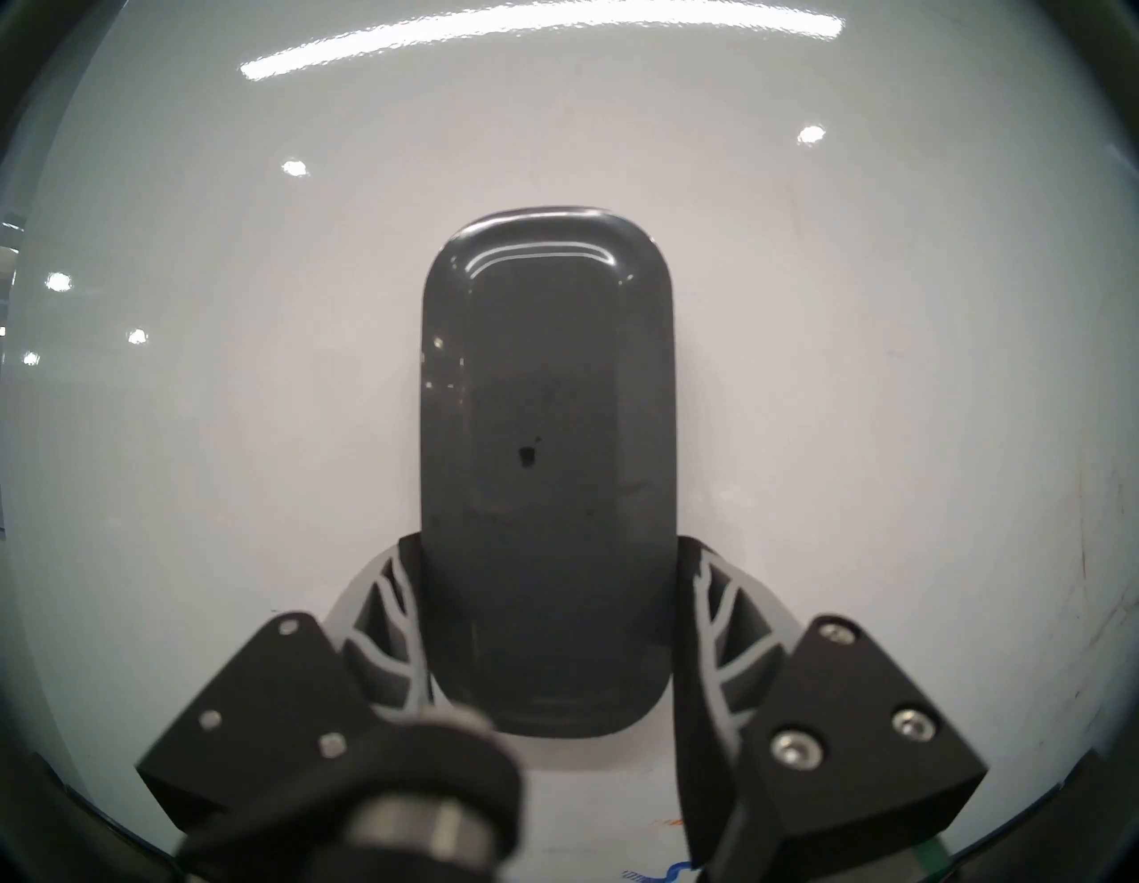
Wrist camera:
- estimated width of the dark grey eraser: 0.058 m.
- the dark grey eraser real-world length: 0.125 m.
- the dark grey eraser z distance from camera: 0.095 m.
